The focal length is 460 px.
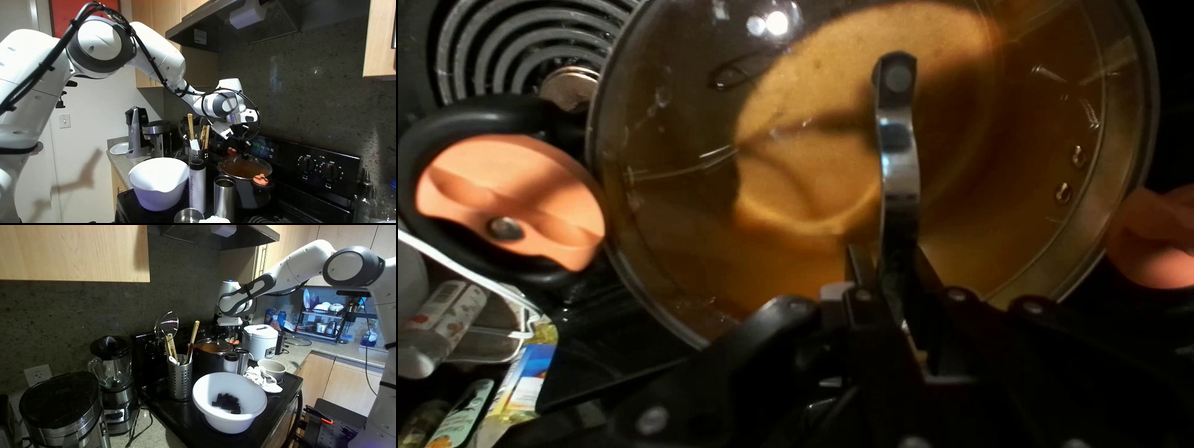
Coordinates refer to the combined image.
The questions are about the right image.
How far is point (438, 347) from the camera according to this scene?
0.416 metres

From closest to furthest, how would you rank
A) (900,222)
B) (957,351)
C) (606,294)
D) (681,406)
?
(681,406), (957,351), (900,222), (606,294)

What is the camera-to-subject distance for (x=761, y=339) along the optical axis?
0.106 m

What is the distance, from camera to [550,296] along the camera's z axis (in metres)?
0.440

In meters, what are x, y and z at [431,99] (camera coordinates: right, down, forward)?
(-0.262, -0.090, 0.326)

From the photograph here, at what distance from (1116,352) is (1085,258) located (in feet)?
0.413

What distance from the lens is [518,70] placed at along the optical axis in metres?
0.311

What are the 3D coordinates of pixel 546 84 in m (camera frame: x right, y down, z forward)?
(-0.176, -0.099, 0.319)

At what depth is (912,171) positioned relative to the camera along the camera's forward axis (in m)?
0.147

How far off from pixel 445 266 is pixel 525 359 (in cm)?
12.2

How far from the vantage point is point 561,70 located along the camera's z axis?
0.315m

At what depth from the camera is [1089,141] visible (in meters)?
0.207

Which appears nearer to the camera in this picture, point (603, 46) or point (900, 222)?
point (900, 222)

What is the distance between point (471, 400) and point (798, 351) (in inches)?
22.58

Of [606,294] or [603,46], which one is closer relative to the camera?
[603,46]

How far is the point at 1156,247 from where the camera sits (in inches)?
7.41

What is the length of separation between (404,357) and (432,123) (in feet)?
1.197

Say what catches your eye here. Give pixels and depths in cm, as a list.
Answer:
- coil burner (516, 46): 30.1 cm
